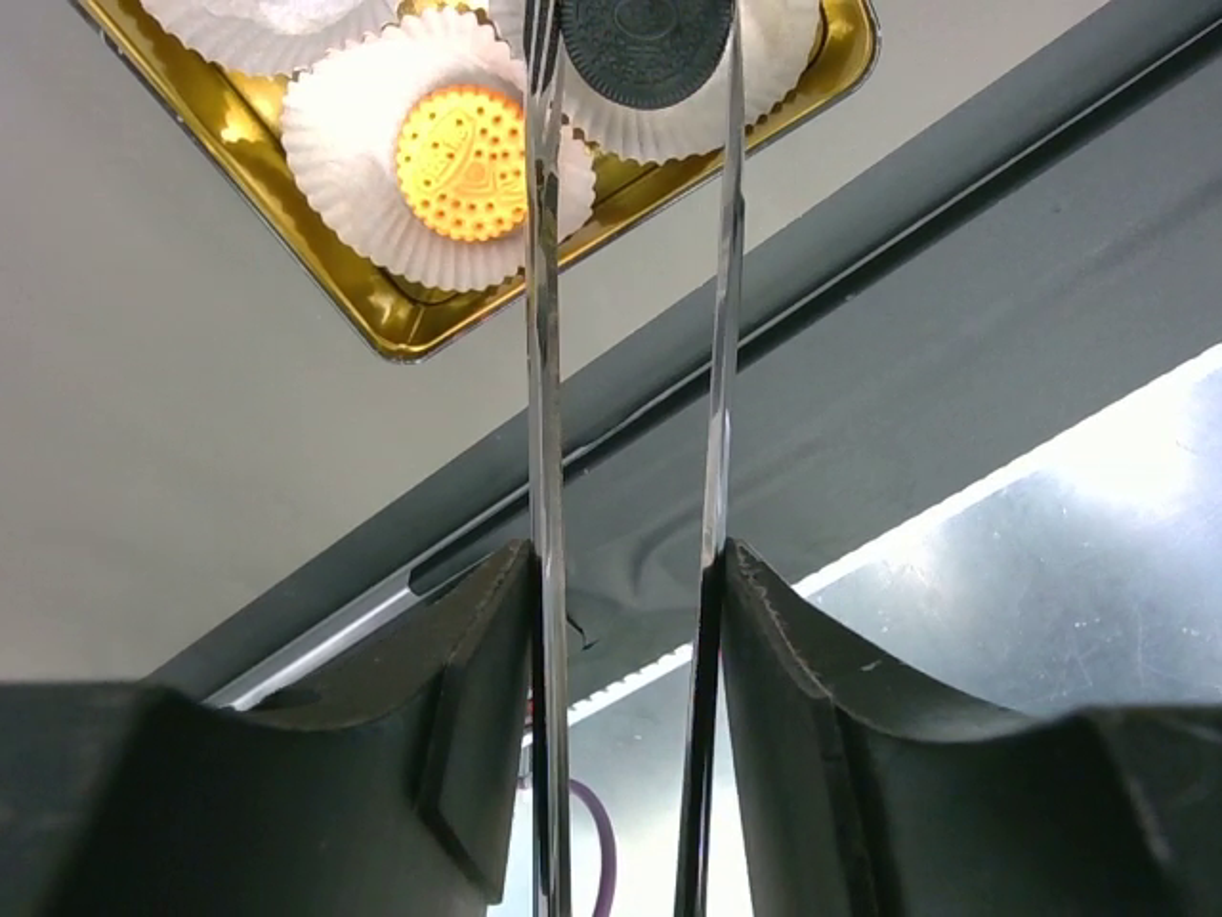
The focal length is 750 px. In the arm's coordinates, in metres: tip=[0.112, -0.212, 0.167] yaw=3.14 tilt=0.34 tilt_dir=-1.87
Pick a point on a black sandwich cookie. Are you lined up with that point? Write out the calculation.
Black sandwich cookie: at (642, 39)
Going straight down, the gripper lands at: (587, 294)
Error right in the picture: about 0.012 m
Error up in the picture: about 0.089 m
Picture right, in the arm's axes = (cos(yaw), sin(yaw)) = (cos(3.14), sin(3.14)) = (-1.000, 0.002)
Picture up, in the arm's axes = (-sin(yaw), cos(yaw)) = (-0.002, -1.000)
Move = error right * picture right + error up * picture up = 0.012 * (-1.000, 0.002) + 0.089 * (-0.002, -1.000) = (-0.012, -0.089) m
Target = tip + move = (0.112, -0.212) + (-0.012, -0.089) = (0.100, -0.301) m
Distance to move = sqrt((-0.012)^2 + (-0.089)^2) = 0.090 m
Lined up (within 0.02 m)? 0.090 >= 0.02, so no
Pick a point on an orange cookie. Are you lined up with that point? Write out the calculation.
Orange cookie: at (461, 163)
Going straight down, the gripper lands at: (587, 294)
Error right in the picture: about -0.039 m
Error up in the picture: about 0.053 m
Picture right, in the arm's axes = (cos(yaw), sin(yaw)) = (cos(3.14), sin(3.14)) = (-1.000, 0.002)
Picture up, in the arm's axes = (-sin(yaw), cos(yaw)) = (-0.002, -1.000)
Move = error right * picture right + error up * picture up = -0.039 * (-1.000, 0.002) + 0.053 * (-0.002, -1.000) = (0.039, -0.053) m
Target = tip + move = (0.112, -0.212) + (0.039, -0.053) = (0.151, -0.265) m
Distance to move = sqrt(0.039^2 + (-0.053)^2) = 0.066 m
Lined up (within 0.02 m)? 0.066 >= 0.02, so no
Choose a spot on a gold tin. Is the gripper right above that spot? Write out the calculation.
Gold tin: at (382, 316)
Going straight down, the gripper lands at: (587, 294)
Error right in the picture: about -0.066 m
Error up in the picture: about 0.012 m (as if seen from straight overhead; perspective puts the point's pixel below the landing spot)
Picture right, in the arm's axes = (cos(yaw), sin(yaw)) = (cos(3.14), sin(3.14)) = (-1.000, 0.002)
Picture up, in the arm's axes = (-sin(yaw), cos(yaw)) = (-0.002, -1.000)
Move = error right * picture right + error up * picture up = -0.066 * (-1.000, 0.002) + 0.012 * (-0.002, -1.000) = (0.066, -0.012) m
Target = tip + move = (0.112, -0.212) + (0.066, -0.012) = (0.178, -0.224) m
Distance to move = sqrt(0.066^2 + (-0.012)^2) = 0.067 m
Lined up (within 0.02 m)? 0.067 >= 0.02, so no
